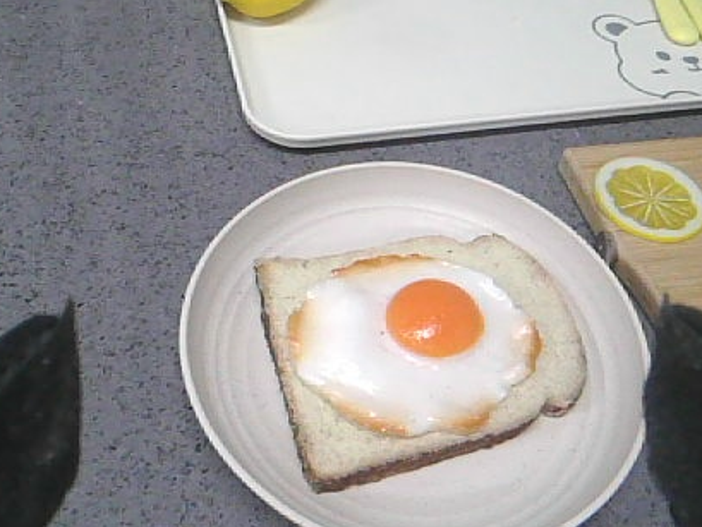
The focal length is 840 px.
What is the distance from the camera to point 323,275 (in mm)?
378

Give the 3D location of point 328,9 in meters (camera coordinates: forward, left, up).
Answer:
(0.553, 0.015, 0.171)

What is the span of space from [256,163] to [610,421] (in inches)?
8.62

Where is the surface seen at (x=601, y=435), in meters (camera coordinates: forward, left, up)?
(0.358, -0.103, -0.070)

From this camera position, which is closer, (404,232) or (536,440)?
(536,440)

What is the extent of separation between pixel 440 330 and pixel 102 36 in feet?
0.97

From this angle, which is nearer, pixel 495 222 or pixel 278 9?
pixel 495 222

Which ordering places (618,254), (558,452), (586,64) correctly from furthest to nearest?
1. (586,64)
2. (618,254)
3. (558,452)

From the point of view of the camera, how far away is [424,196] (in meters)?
0.43

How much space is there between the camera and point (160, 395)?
0.36 m

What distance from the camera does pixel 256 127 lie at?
1.501 ft

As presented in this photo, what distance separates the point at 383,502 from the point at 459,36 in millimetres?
326

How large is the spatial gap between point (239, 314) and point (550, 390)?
0.14m

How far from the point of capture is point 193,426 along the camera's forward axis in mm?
353

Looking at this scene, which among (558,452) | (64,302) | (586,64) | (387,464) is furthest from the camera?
(586,64)

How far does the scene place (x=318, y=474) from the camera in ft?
1.07

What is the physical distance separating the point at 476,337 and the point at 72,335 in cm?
27.8

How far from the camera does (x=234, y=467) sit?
0.32 m

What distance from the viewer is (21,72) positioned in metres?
0.48

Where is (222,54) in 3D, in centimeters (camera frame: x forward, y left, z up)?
(51.0, 8.0, 12.9)

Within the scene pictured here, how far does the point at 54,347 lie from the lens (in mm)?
93

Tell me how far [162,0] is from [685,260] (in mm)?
358

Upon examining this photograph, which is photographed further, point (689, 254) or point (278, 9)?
point (278, 9)
